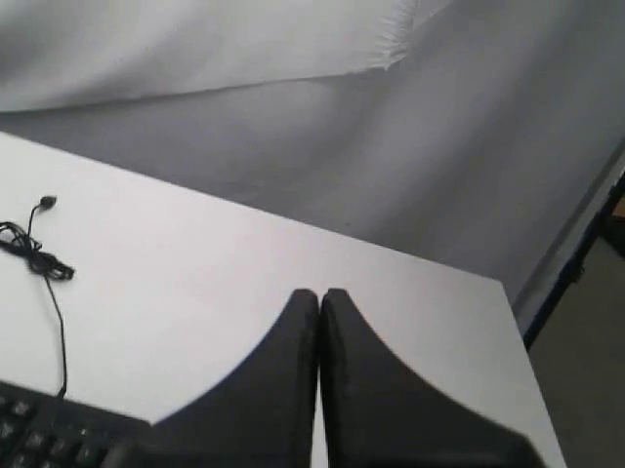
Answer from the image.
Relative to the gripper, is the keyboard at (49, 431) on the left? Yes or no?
yes
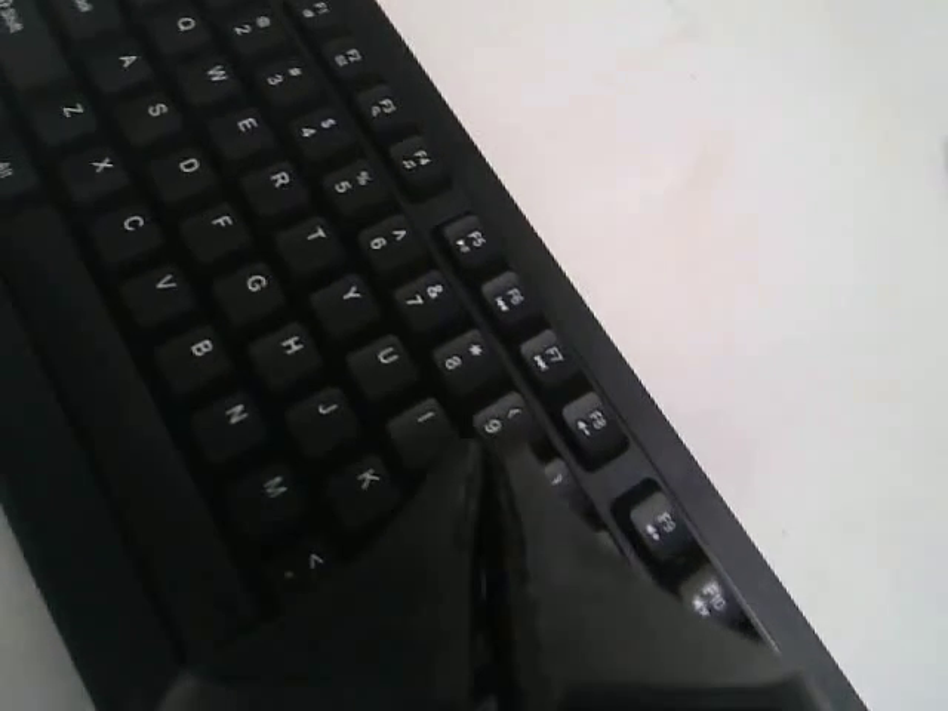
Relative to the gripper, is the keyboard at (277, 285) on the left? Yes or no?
yes
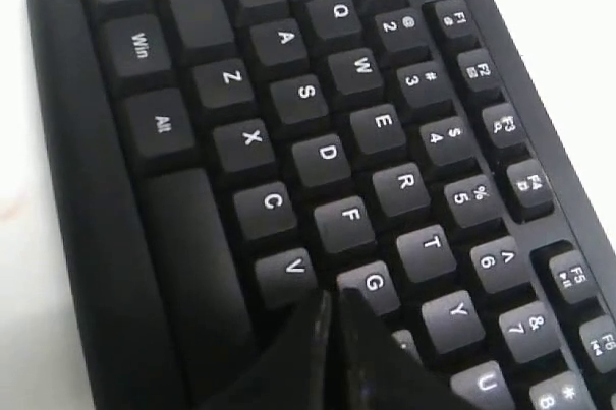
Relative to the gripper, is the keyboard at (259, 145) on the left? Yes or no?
yes
